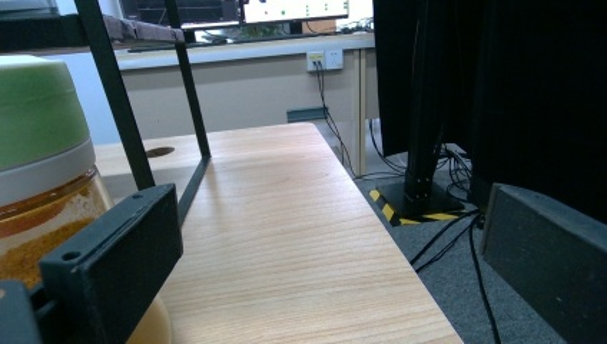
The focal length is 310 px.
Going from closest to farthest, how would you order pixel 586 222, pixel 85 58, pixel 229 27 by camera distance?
pixel 586 222, pixel 85 58, pixel 229 27

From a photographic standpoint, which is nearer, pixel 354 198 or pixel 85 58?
pixel 354 198

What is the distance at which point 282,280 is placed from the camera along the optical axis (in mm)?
176

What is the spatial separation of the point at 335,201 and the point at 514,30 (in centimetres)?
97.6

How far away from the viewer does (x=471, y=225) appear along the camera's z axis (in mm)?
1134

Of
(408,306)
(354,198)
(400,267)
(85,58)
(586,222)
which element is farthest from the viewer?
(85,58)

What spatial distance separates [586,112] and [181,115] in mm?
1382

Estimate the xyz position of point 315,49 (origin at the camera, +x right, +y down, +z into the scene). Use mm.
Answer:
(52, -492, 1249)

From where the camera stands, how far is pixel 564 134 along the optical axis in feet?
2.884

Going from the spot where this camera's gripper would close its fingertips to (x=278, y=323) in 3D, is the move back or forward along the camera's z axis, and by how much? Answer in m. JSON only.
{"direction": "forward", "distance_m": 0.035}

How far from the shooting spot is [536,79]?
0.898 m

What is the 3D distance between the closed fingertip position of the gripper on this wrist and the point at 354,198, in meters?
0.154

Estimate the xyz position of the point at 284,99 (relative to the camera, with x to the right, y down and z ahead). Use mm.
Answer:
(-80, -312, 1346)

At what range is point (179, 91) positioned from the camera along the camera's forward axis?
4.287 ft

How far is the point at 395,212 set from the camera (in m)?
1.190

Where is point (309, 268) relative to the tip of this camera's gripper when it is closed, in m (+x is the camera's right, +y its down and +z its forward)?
(-0.005, 0.050, 0.071)

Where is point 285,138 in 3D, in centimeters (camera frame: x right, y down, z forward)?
(-2.5, -4.9, 45.8)

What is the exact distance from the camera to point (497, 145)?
104.9 cm

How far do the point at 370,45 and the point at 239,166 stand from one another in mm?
1091

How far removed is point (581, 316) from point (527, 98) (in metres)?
1.098

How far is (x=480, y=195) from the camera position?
117.1cm

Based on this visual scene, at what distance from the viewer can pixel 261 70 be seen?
1.294m

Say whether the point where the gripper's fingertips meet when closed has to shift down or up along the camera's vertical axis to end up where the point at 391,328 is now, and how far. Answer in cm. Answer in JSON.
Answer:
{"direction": "down", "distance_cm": 6.3}

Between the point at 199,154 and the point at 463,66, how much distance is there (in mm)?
989

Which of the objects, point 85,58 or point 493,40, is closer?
point 493,40

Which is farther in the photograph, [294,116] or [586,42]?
[294,116]

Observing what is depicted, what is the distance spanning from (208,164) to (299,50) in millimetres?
984
